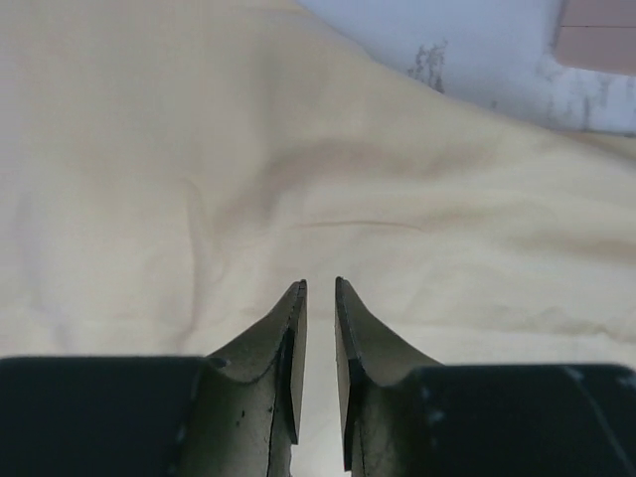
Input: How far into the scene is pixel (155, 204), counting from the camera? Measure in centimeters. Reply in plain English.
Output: In camera coordinates, pixel (155, 204) has a depth of 16.9cm.
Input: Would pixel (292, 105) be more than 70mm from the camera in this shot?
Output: yes
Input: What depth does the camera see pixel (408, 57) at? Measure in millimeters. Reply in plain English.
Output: Seen from the camera, pixel (408, 57) lies at a depth of 157mm.
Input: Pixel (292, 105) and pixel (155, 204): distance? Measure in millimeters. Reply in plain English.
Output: The distance of pixel (292, 105) from pixel (155, 204) is about 73mm.
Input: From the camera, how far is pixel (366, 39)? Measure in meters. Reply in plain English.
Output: From the lens, pixel (366, 39) is about 0.151m away.
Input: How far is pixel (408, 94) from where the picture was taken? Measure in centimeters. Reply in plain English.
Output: Pixel (408, 94) has a depth from the camera of 16.4cm.
